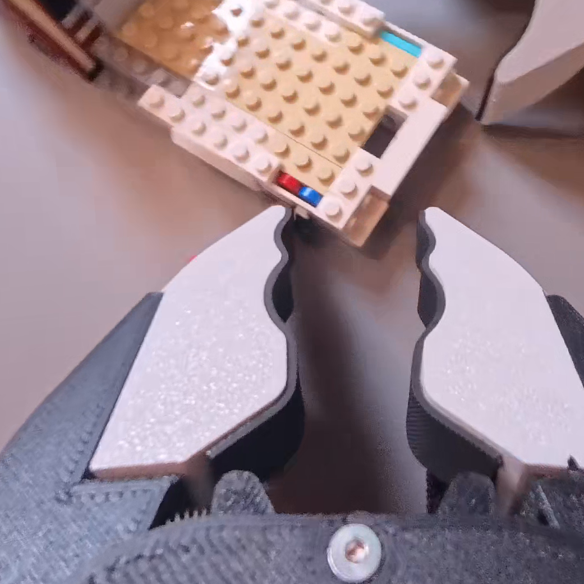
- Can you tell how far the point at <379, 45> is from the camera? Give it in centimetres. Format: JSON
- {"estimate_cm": 13.0}
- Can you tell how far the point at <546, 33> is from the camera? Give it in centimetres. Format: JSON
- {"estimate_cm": 10.3}
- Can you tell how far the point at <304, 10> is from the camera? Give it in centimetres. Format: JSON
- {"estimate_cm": 13.5}
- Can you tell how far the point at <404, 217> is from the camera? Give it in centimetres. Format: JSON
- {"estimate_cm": 14.3}
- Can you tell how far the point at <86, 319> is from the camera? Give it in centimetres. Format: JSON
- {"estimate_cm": 16.1}
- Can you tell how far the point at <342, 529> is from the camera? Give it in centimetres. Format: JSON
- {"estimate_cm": 5.5}
